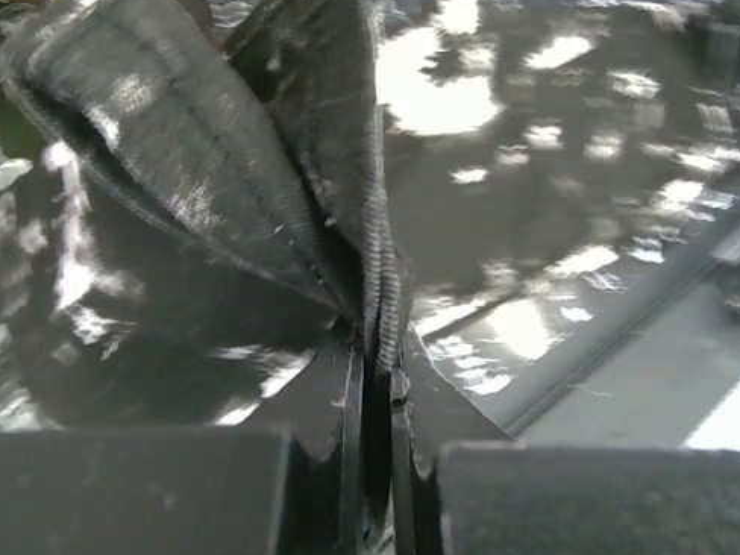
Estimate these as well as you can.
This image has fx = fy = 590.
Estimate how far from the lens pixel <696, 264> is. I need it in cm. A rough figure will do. 58 cm
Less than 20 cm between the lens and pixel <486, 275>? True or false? false
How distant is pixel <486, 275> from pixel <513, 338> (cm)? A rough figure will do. 6 cm
